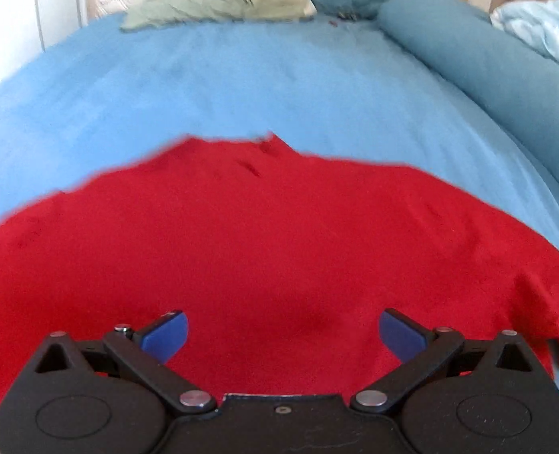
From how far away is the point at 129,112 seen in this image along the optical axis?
12.69 inches

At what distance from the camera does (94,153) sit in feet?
0.86

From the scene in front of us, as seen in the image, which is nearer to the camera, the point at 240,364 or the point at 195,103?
the point at 240,364

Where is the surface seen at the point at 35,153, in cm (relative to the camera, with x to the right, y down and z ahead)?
(-29.5, -9.5, 26.3)

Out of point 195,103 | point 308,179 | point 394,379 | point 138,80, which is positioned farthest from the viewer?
point 138,80

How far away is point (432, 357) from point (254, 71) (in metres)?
0.46

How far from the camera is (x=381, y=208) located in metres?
0.22

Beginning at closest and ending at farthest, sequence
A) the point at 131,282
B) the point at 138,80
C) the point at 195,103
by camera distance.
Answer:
the point at 131,282 → the point at 195,103 → the point at 138,80

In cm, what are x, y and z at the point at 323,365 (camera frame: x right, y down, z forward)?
(2.3, 7.2, 14.2)

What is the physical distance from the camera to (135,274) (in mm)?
171

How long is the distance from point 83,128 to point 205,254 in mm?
266

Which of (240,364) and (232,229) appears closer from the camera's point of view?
(240,364)

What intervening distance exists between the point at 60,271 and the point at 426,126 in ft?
1.37

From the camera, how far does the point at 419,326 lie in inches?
4.07

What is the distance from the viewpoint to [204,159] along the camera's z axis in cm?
25.4

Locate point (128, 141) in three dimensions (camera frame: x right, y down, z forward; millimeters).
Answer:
(-158, -92, 277)

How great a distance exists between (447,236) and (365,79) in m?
0.34

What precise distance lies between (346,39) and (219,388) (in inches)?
30.67

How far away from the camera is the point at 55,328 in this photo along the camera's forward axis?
5.45 inches

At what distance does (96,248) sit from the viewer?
0.18 m

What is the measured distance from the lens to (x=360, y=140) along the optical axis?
0.990 ft

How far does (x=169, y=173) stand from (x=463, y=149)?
32.9cm
